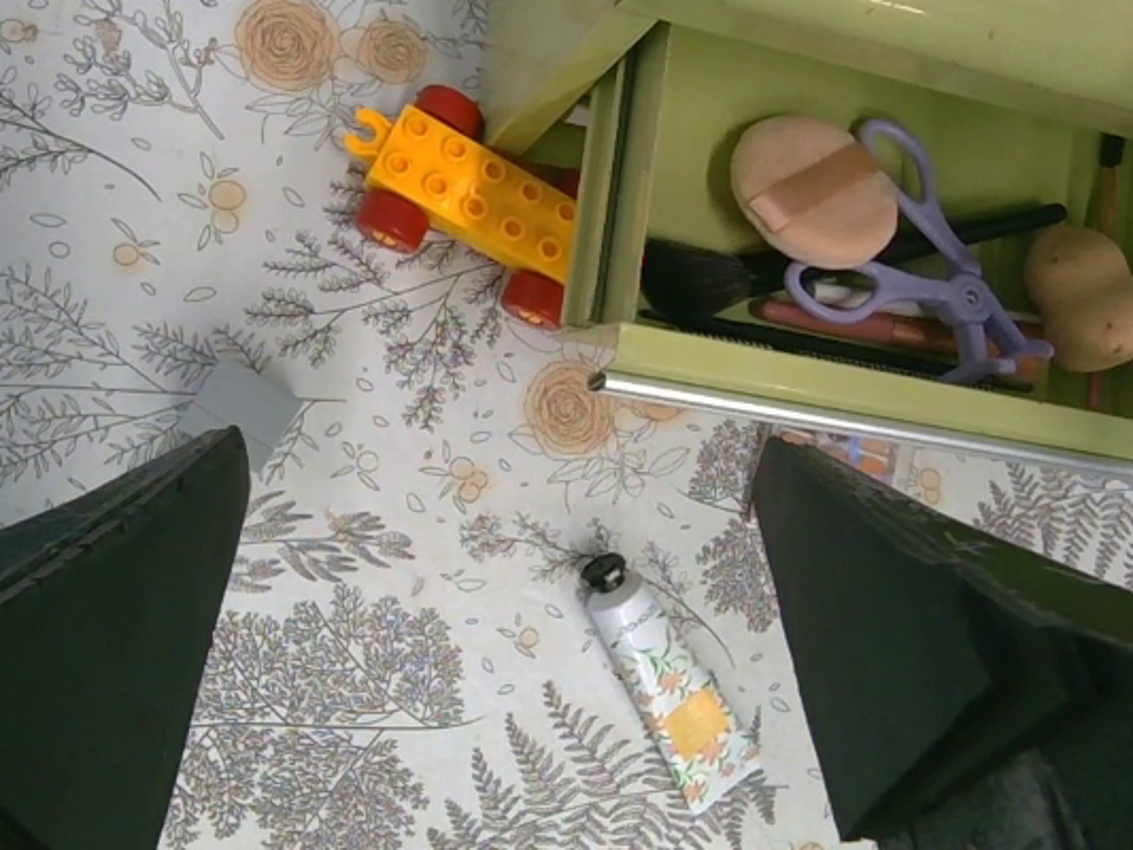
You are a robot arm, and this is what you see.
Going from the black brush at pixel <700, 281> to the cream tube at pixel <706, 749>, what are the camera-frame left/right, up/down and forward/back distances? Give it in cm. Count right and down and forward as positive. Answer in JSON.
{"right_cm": 1.8, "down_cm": 18.4, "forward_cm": 7.3}

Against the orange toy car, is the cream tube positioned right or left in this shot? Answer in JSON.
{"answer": "right"}

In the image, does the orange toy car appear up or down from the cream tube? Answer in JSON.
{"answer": "up"}

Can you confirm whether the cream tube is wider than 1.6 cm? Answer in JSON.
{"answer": true}

